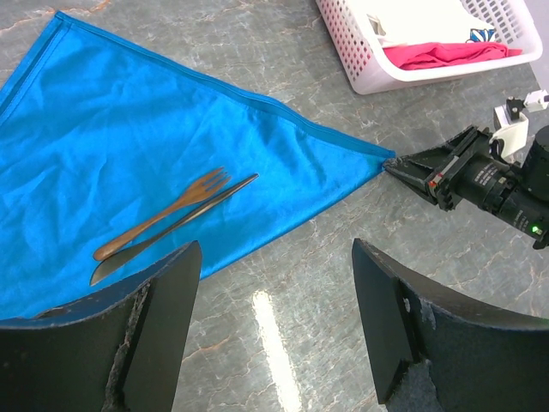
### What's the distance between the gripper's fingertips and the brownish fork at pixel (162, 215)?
The brownish fork at pixel (162, 215) is 24.4 cm away.

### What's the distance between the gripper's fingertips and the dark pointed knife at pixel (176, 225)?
The dark pointed knife at pixel (176, 225) is 23.9 cm away.

